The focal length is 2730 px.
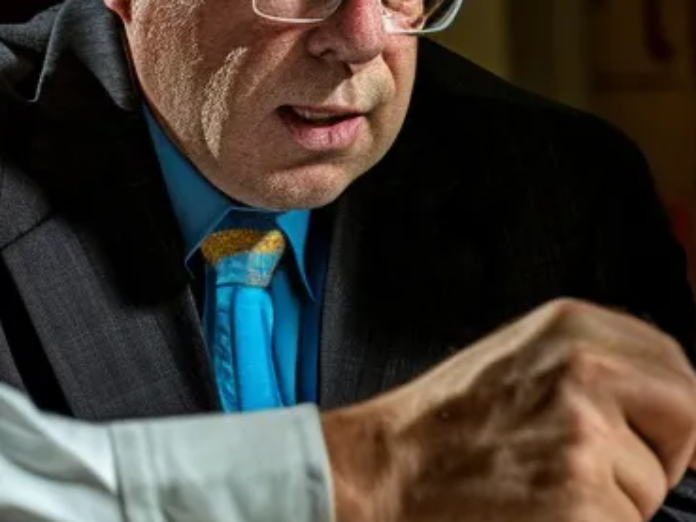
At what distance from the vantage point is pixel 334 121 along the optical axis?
7.03 feet

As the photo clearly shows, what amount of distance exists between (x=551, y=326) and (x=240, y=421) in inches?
6.8

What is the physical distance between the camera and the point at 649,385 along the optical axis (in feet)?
4.50

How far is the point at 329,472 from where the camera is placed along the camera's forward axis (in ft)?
4.29

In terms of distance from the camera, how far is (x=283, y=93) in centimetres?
214

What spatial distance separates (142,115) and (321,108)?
209 millimetres

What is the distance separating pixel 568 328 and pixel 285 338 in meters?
0.89

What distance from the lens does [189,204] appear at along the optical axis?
7.39ft

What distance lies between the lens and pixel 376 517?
4.34ft

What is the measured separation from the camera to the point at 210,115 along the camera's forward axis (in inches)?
86.4

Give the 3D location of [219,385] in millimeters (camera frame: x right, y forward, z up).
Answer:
(-99, 2203, -98)

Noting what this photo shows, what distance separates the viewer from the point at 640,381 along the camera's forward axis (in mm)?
1371

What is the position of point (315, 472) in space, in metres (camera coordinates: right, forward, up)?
(-0.01, 1.30, -0.10)

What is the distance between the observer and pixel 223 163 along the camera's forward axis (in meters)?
2.20

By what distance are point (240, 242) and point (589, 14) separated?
9.71 ft

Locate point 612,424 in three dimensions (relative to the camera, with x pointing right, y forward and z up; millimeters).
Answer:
(131, 1358, -82)
